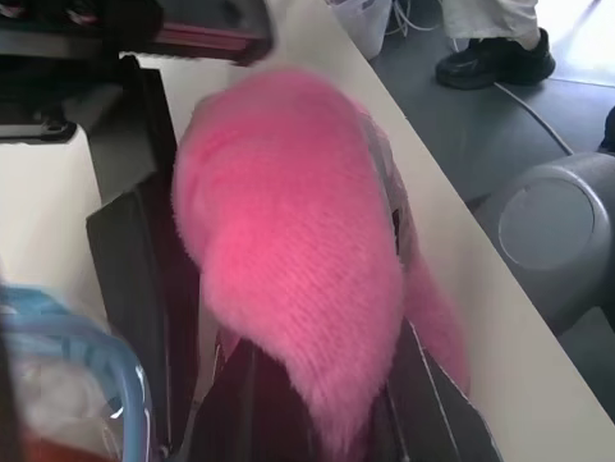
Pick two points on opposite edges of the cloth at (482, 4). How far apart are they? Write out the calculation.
Real span ≈ 17.1 cm
Edge pixels: (444, 4), (535, 4)
Span in the image = 535 − 444 = 91 px
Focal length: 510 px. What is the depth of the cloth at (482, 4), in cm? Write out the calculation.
Depth = focal length × real span / span in the image = 510 × 17.1 / 91 = 95.8 cm
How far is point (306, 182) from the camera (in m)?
0.072
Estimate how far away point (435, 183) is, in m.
0.189
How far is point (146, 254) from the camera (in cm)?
10.8
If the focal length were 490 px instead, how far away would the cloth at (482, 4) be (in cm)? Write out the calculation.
Depth = focal length × real span / span in the image = 490 × 17.1 / 91 = 92.1 cm
